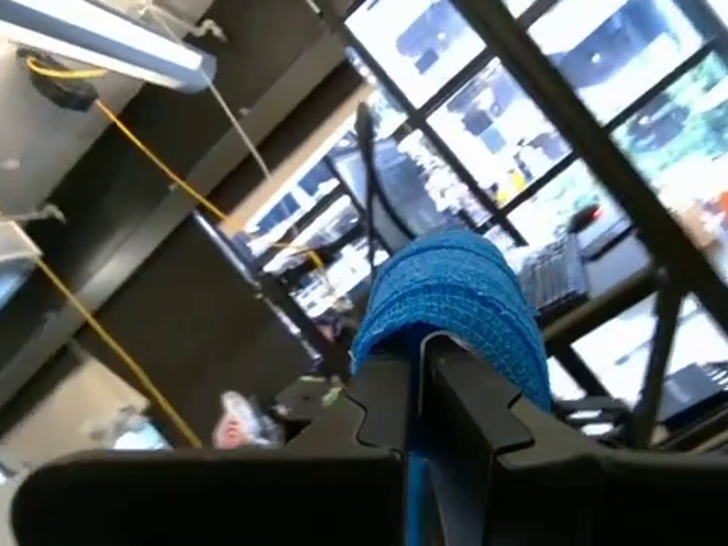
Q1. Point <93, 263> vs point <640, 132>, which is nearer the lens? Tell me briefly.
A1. Going with point <640, 132>.

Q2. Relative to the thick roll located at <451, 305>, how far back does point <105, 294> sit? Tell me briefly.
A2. Depth difference is 3.62m.

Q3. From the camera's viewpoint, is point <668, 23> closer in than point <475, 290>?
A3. no

